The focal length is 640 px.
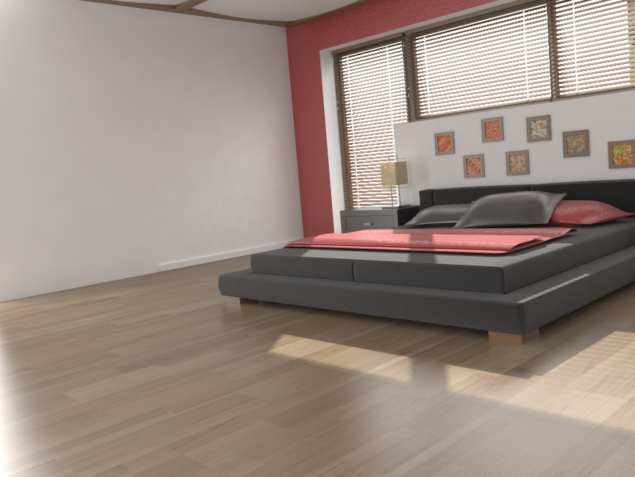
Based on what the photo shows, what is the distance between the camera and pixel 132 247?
5.84 metres

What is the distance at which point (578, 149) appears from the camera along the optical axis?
16.0ft

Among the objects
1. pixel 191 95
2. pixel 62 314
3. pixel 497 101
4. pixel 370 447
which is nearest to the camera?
pixel 370 447

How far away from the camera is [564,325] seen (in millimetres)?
2998

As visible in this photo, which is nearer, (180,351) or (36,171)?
(180,351)

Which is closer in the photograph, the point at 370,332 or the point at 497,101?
the point at 370,332

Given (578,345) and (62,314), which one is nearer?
(578,345)

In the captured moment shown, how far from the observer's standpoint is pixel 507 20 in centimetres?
544

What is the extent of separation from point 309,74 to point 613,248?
161 inches

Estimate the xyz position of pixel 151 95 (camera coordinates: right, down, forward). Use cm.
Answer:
(-156, -134, 595)

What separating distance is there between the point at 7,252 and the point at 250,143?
271 cm

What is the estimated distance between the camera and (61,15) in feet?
17.5

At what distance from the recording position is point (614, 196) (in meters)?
4.56

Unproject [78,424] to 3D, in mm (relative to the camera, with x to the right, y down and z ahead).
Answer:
(-844, 656, 2244)

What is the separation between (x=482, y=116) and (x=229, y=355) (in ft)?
11.3

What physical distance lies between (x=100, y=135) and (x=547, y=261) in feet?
13.2

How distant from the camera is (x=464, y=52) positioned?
5756 millimetres

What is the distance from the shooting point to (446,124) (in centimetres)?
568

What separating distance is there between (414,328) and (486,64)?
134 inches

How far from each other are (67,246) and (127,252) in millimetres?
555

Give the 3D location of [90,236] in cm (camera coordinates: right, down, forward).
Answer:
(-199, -2, 556)

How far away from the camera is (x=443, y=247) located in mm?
3535

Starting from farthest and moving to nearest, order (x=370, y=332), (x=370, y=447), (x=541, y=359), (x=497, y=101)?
(x=497, y=101) > (x=370, y=332) > (x=541, y=359) > (x=370, y=447)
